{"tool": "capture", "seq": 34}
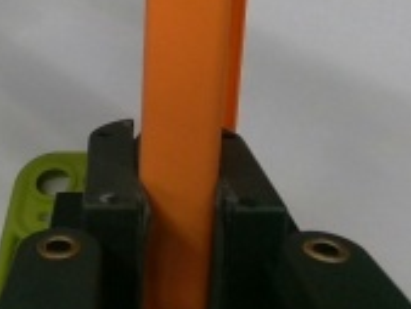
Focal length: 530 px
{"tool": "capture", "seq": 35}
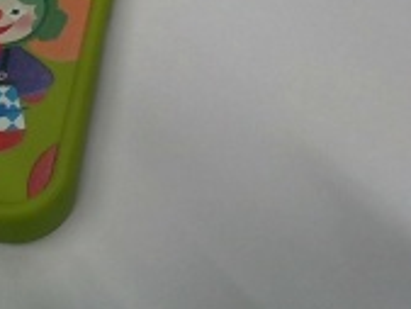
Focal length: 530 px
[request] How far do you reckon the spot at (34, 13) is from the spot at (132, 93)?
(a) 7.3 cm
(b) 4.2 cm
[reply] (b) 4.2 cm
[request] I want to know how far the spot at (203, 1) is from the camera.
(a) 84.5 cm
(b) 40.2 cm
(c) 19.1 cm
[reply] (c) 19.1 cm
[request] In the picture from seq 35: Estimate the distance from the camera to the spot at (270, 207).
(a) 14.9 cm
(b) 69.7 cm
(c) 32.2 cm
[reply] (a) 14.9 cm
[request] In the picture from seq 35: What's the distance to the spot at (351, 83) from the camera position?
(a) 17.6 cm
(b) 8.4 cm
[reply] (a) 17.6 cm
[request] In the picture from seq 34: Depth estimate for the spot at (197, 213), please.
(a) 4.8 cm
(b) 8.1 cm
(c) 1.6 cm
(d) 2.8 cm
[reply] (b) 8.1 cm
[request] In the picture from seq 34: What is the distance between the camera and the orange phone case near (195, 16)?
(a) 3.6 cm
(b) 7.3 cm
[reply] (b) 7.3 cm
